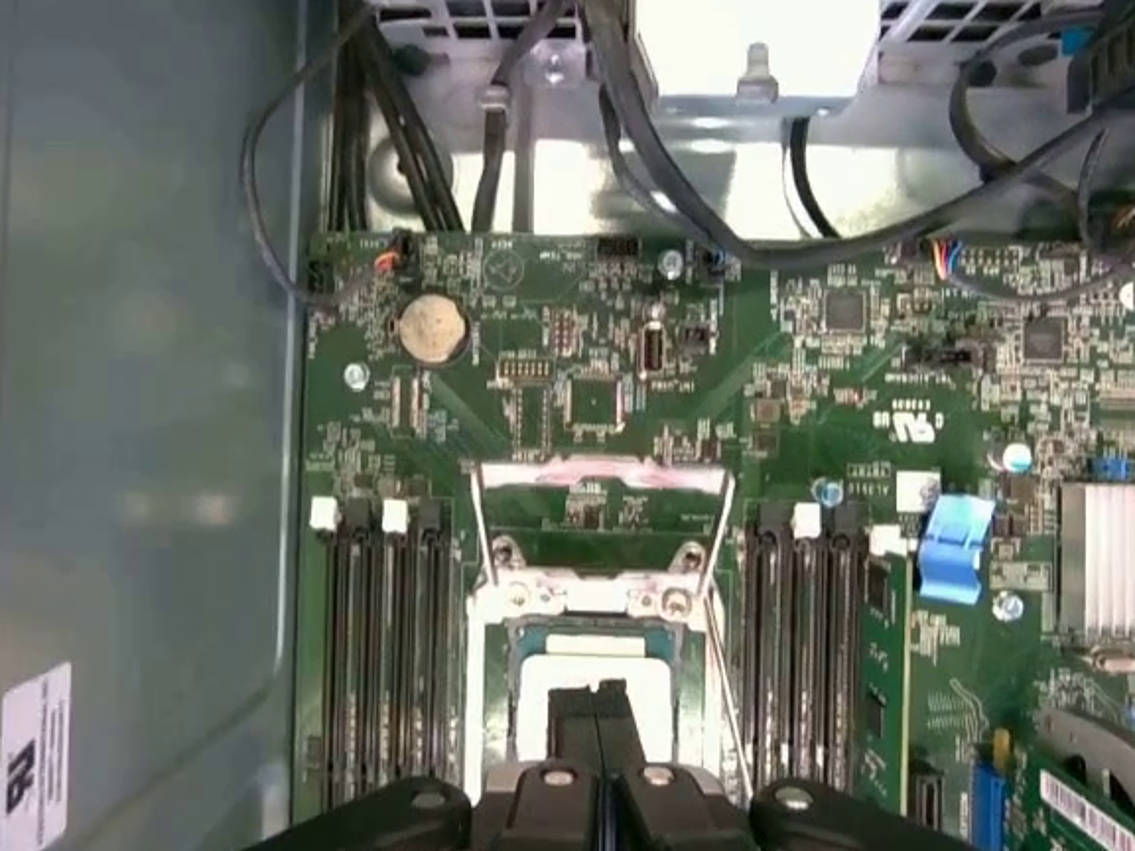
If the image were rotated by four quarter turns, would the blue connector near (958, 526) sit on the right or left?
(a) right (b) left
a
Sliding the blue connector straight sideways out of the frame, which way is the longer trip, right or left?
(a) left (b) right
a
